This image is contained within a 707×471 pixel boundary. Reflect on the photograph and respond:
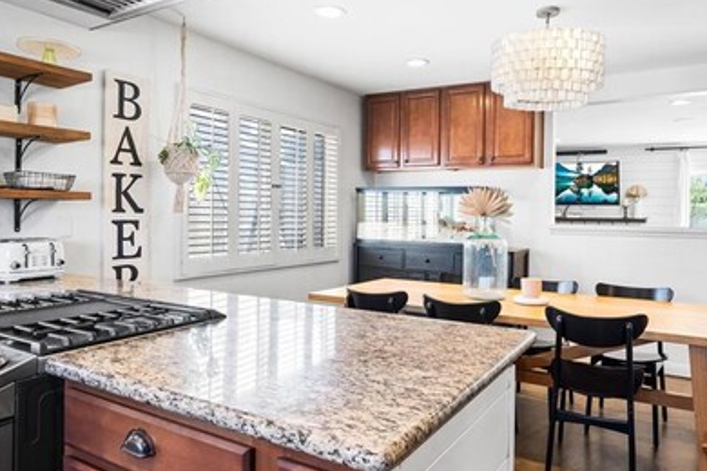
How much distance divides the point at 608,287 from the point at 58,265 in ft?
10.2

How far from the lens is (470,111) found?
14.6ft

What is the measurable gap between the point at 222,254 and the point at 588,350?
2339mm

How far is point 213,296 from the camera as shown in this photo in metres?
2.12

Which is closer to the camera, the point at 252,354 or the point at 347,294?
the point at 252,354

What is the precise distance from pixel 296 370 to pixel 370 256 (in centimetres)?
374

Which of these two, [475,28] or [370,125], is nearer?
[475,28]

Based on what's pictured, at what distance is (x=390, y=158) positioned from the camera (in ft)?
16.0

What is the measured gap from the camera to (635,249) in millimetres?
4197

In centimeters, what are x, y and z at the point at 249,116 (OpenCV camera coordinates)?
(-76, -87, 379)

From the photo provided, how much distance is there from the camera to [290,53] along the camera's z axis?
3697 mm

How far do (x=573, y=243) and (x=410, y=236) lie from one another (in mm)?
1374

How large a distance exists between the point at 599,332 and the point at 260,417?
194 centimetres

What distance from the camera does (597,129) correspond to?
4.46 metres

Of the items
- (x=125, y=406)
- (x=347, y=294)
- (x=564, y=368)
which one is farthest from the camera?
(x=347, y=294)

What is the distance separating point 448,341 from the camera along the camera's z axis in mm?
1415

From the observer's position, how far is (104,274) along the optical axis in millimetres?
2940

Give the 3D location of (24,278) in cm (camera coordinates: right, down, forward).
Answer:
(-145, 18, 233)

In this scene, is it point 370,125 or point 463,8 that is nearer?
point 463,8

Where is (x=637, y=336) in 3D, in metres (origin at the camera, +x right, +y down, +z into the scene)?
(1.24, 0.43, 2.29)

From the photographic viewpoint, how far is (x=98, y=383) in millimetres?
1089

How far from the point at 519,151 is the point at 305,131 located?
1.77m

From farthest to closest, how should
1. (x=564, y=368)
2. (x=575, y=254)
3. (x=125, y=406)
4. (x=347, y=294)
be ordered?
1. (x=575, y=254)
2. (x=347, y=294)
3. (x=564, y=368)
4. (x=125, y=406)
